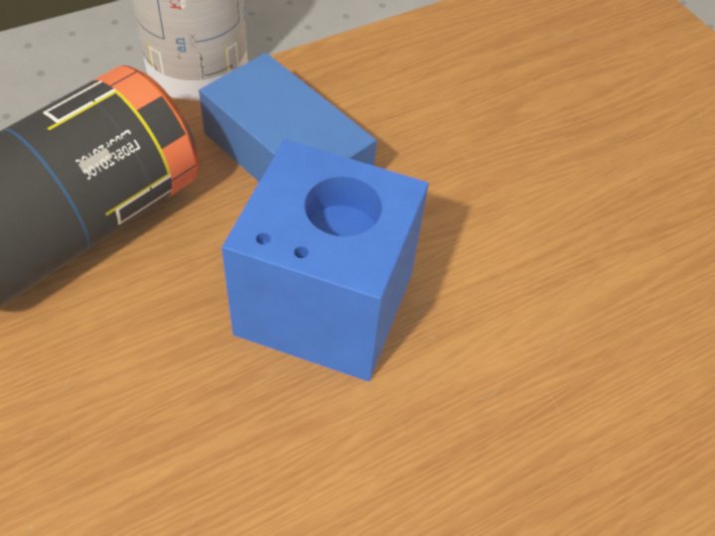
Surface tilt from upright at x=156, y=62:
0 deg
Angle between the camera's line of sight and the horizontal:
54 deg
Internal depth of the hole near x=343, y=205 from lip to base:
0.019m
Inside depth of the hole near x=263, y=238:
0.005m
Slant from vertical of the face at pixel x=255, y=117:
90 deg
